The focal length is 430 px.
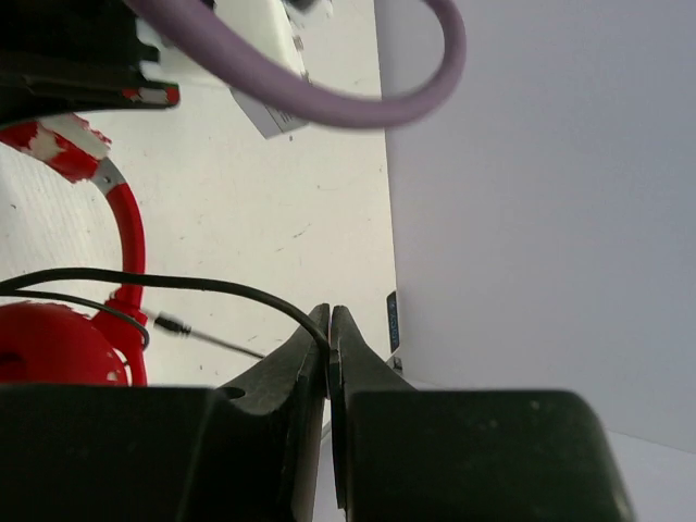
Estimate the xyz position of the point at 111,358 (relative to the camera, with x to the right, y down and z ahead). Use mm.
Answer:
(-96, 37, 172)

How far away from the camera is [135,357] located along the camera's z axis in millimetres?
200

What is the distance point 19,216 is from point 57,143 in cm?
11.9

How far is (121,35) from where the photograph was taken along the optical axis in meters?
0.15

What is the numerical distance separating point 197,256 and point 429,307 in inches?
17.19

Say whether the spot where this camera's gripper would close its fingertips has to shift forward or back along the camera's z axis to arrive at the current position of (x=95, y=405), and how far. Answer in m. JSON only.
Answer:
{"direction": "back", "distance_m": 0.116}

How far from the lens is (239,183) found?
43.3cm

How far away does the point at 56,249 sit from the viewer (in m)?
0.30

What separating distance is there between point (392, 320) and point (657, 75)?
0.49 meters

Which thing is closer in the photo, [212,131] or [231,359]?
[212,131]

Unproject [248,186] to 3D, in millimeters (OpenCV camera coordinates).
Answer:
(-104, -84, 443)

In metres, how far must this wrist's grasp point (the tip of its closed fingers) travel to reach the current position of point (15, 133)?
0.17

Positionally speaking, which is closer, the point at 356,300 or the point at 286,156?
the point at 286,156

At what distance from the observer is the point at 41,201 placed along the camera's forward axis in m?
0.29

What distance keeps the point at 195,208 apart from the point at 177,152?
0.05 m

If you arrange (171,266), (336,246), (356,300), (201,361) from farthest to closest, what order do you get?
1. (356,300)
2. (336,246)
3. (201,361)
4. (171,266)

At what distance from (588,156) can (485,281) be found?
8.80 inches

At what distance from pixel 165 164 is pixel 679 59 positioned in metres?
0.54

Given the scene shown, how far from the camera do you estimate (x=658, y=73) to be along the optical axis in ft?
1.52

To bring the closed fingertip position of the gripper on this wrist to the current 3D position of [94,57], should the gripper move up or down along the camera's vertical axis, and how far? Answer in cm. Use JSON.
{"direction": "up", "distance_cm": 8.8}

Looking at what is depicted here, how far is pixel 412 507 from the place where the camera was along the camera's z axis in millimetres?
29

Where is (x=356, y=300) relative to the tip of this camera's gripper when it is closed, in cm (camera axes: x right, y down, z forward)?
(1.8, 3.3, 48.9)

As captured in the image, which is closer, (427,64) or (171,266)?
(171,266)

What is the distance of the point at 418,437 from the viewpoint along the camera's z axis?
32 mm

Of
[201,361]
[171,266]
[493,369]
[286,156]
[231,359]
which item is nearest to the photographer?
[171,266]

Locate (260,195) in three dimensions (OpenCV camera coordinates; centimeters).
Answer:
(-9.5, -7.8, 45.9)

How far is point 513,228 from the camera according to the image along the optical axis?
0.60 metres
